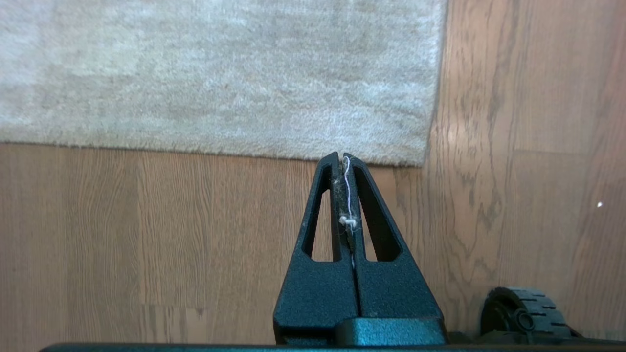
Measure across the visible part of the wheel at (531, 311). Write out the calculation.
Physical span ~ 11.7 cm
Opposite edges: (482, 310), (560, 312)
Span in the image = sqrt((560 - 482)**2 + (312 - 310)**2) = 78 px
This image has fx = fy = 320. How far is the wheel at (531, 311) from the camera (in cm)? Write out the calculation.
Distance = focal length * physical span / span in the image = 320 * 11.7 / 78 = 48.0 cm
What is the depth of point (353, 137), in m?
0.523
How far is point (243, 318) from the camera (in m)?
0.585
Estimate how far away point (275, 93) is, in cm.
52.8
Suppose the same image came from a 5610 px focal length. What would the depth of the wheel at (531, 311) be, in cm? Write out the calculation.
Distance = focal length * physical span / span in the image = 5610 * 11.7 / 78 = 841.5 cm
